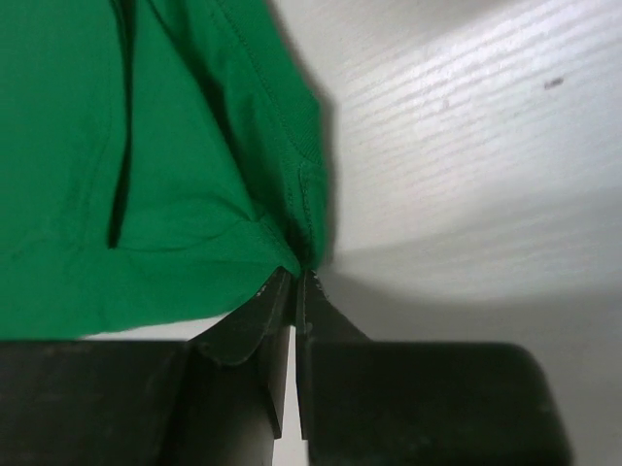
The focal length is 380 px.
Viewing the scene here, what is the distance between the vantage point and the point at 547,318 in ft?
0.371

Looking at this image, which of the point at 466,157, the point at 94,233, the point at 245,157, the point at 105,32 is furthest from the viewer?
the point at 94,233

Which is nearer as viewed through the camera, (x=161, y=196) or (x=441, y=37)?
(x=441, y=37)

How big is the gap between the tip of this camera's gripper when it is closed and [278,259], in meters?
0.013

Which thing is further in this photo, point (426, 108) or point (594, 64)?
point (426, 108)

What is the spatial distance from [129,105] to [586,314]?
0.217 metres

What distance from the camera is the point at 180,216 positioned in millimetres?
191

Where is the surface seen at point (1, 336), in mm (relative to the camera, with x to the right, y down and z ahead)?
(-265, 83, 321)

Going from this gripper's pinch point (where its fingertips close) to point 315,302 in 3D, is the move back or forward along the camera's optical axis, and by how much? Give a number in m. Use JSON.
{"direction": "back", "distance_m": 0.043}

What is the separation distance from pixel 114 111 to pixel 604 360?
0.784 ft

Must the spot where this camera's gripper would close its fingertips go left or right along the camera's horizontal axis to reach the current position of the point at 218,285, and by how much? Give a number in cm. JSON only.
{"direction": "left", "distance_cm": 3.9}

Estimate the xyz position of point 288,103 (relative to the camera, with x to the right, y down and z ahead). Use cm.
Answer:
(-0.9, -5.3, 14.7)

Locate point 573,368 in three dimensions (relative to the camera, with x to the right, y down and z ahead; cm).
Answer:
(7.8, 3.8, 11.1)

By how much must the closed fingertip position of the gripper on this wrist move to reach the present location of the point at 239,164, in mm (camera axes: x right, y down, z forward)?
(-25, -49, 16)

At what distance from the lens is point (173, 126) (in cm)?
18.5

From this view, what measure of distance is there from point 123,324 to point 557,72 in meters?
0.248

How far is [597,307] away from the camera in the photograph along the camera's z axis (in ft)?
0.345

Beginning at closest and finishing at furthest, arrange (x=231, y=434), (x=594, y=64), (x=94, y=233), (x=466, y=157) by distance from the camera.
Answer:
(x=231, y=434)
(x=594, y=64)
(x=466, y=157)
(x=94, y=233)

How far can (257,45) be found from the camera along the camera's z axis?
152mm

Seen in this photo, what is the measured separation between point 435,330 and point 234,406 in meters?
0.097

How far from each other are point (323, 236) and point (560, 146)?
3.27 inches

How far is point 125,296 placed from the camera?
0.752 ft

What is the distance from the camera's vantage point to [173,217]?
194mm

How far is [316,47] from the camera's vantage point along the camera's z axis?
0.466 ft

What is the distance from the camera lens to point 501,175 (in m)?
0.114

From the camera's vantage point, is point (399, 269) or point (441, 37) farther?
point (399, 269)
